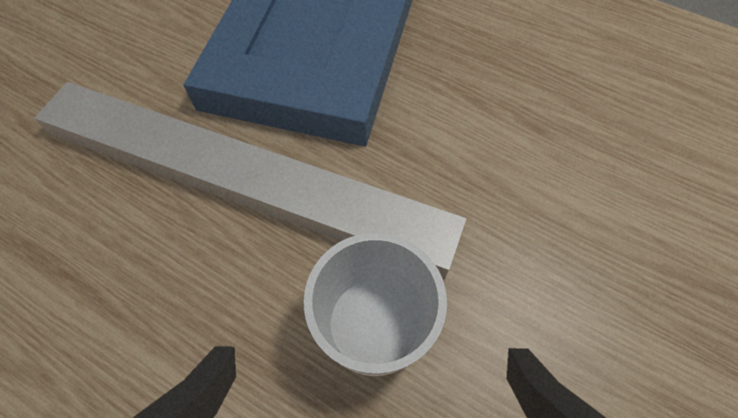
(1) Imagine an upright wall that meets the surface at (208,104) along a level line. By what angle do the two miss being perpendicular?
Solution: Roughly 90 deg
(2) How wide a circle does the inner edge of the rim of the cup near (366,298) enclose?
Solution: Roughly 5.1 centimeters
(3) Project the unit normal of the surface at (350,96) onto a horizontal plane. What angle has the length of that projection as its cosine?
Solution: Roughly 90 deg
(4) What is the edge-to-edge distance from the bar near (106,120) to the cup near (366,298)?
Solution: Roughly 0.9 centimeters
